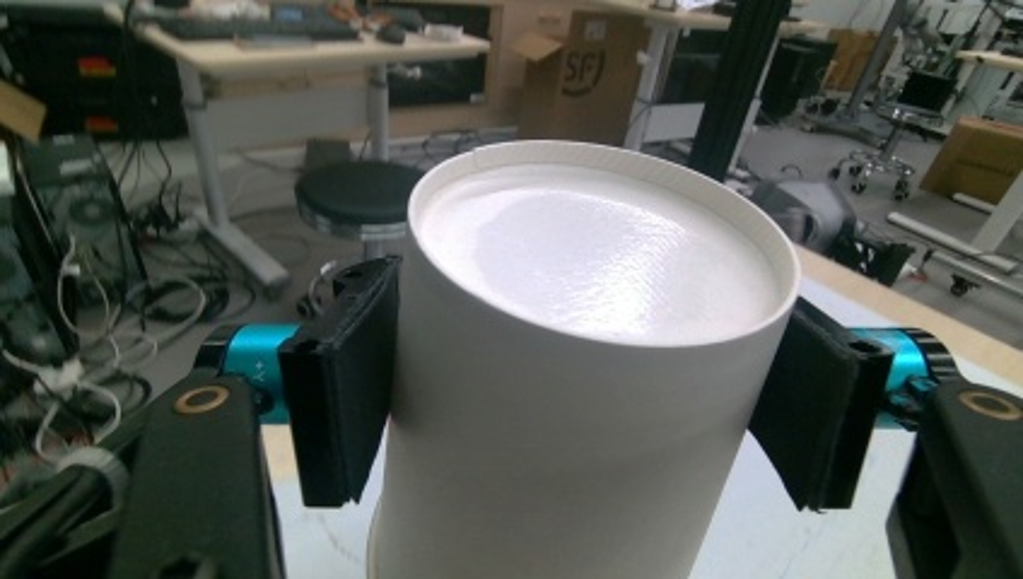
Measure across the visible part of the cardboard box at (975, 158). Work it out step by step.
True span ≈ 36.1 cm
Edges: (967, 194), (984, 121)
Span in the image = √((984 - 967)² + (194 - 121)²) = 75 px
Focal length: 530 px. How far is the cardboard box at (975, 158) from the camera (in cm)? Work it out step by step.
Distance = focal length · true span / span in the image = 530 · 36.1 / 75 = 255.1 cm
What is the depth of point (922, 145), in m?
3.418
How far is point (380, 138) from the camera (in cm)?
178.9
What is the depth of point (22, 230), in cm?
108.3
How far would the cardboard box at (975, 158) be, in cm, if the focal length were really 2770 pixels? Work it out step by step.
Distance = focal length · true span / span in the image = 2770 · 36.1 / 75 = 1333.3 cm
